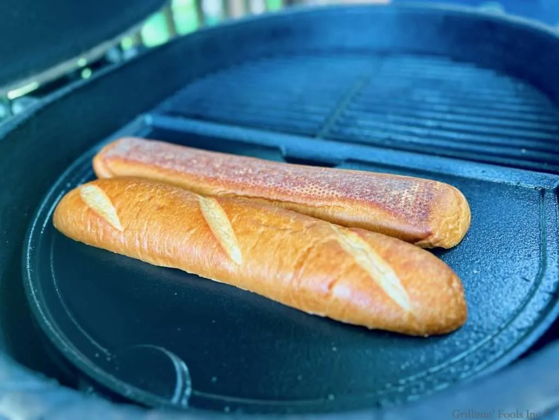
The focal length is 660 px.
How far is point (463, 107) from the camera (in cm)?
79.6
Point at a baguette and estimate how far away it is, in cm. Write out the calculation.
Location: (268, 253)
Edge pixels: (61, 200), (464, 306)
Size in pixels = sqrt((464 - 61)^2 + (306 - 200)^2) = 417 px
Physical size: about 36.0 cm
Distance from the camera = focal length * physical size / size in pixels = 660 * 36.0 / 417 = 57.0 cm
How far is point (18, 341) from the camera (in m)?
0.572
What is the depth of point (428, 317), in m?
0.530
